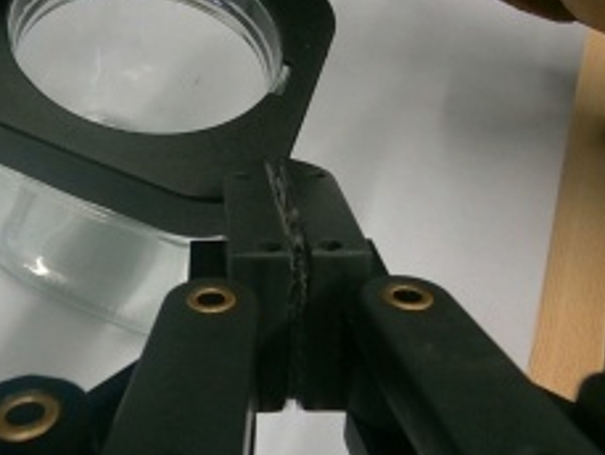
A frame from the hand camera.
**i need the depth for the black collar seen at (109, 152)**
Somewhere near 102 millimetres.

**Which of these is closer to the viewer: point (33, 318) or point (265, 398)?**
That's point (265, 398).

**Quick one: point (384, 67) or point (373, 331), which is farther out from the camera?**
Point (384, 67), by depth.

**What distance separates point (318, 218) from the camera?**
It's roughly 92 millimetres from the lens.

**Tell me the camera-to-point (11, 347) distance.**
The camera is 156 millimetres from point (11, 347).

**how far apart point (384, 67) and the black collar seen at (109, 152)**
Best guess: 197 millimetres.

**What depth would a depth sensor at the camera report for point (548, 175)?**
It's roughly 279 millimetres from the lens.

